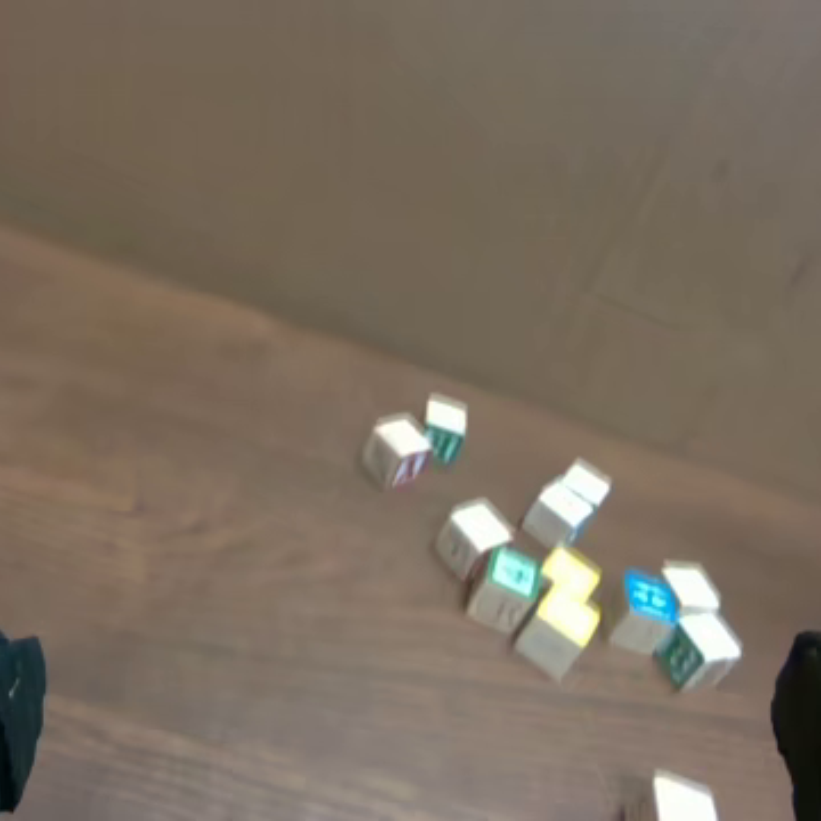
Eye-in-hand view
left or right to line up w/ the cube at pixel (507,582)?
right

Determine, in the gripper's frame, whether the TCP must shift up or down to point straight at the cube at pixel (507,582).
down

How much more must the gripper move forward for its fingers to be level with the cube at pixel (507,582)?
254 millimeters

